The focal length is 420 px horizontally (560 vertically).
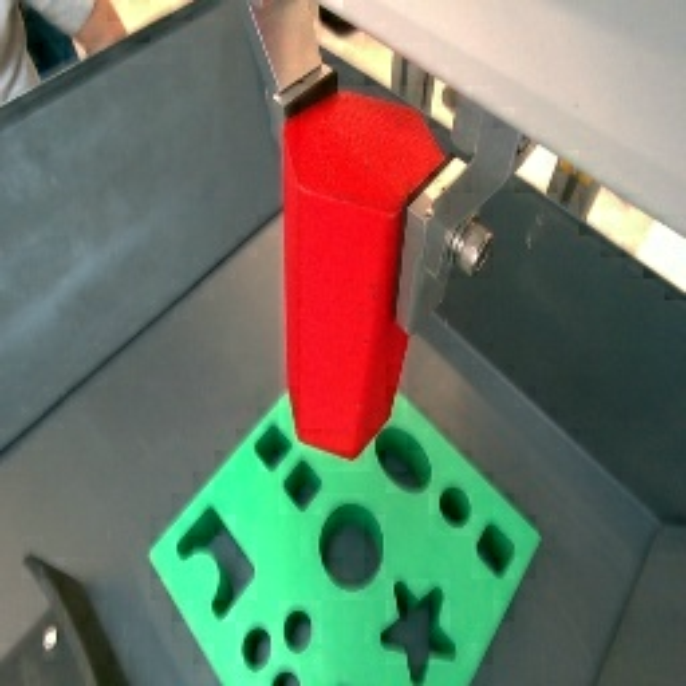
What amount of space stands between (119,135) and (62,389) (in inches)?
8.57

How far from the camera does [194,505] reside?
1.162ft

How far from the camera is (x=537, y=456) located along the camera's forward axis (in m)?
0.42

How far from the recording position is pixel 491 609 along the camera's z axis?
316 mm

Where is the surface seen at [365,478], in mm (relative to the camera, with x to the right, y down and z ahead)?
(26, 88, 363)

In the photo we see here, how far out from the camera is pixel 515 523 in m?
0.34

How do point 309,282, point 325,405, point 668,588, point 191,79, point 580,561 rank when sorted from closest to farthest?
point 309,282 < point 325,405 < point 668,588 < point 580,561 < point 191,79

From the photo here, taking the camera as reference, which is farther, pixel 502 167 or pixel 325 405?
pixel 325 405

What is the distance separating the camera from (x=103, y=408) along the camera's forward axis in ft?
1.48

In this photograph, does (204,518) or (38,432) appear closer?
(204,518)

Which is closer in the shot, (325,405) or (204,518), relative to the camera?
(325,405)

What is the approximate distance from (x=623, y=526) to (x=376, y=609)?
9.89 inches

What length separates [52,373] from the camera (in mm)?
448

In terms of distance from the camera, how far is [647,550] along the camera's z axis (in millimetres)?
380

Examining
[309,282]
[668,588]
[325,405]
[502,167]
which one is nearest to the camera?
[502,167]

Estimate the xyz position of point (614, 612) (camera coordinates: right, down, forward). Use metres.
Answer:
(0.243, 0.176, 0.359)

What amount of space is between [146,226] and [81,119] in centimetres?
10.1

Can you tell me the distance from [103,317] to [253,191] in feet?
0.71

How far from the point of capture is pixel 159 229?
49.4 centimetres

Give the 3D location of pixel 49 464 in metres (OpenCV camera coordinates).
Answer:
(-0.293, 0.094, 0.424)

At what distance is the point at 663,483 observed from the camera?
0.37 meters

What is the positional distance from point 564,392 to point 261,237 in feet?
1.26

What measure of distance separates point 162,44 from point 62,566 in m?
0.41
